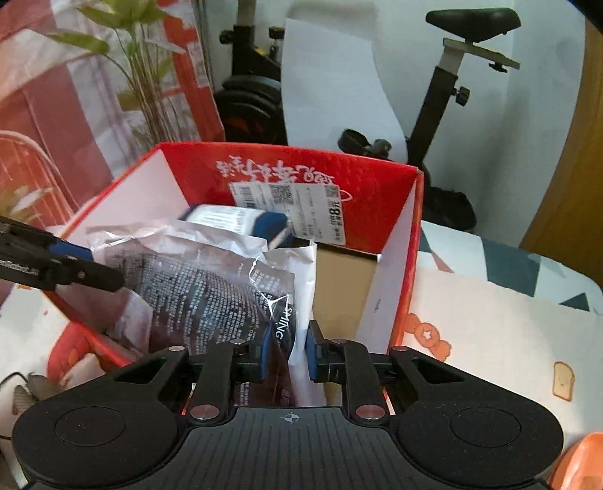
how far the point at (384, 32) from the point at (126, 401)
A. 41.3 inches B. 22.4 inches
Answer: A
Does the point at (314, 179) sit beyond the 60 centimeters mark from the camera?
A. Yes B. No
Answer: B
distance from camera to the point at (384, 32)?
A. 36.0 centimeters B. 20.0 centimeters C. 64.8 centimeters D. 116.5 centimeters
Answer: C
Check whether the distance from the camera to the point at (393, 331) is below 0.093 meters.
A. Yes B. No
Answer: B
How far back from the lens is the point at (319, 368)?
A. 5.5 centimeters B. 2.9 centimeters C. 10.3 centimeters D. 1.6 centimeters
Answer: C
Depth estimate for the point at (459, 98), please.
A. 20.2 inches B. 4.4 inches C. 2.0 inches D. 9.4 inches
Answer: A
